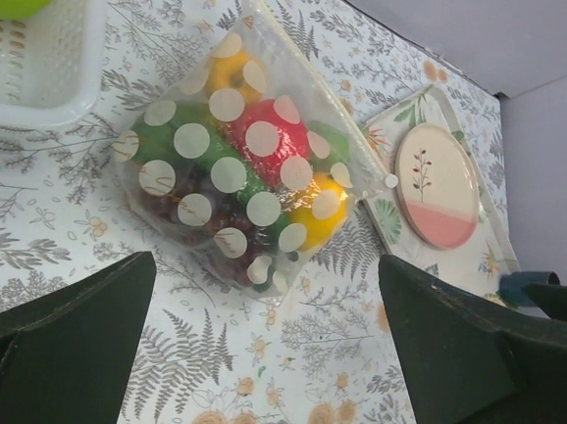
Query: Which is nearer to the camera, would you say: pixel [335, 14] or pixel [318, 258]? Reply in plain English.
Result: Should be pixel [318, 258].
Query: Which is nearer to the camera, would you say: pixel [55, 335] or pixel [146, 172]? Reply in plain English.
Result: Should be pixel [55, 335].
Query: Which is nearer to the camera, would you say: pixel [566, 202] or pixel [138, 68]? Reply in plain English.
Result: Should be pixel [138, 68].
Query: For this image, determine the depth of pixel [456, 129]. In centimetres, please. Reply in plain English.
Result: Roughly 70.6 cm.
